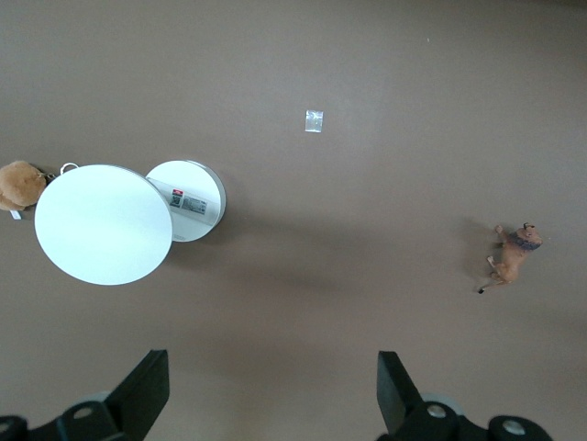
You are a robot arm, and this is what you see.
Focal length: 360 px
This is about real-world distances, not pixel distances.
measured distance the spot at (37, 399) to the spot at (271, 374) - 16 inches.
depth to the spot at (433, 167) - 21 inches.
distance between the spot at (433, 167) and the spot at (395, 136) - 3 inches.
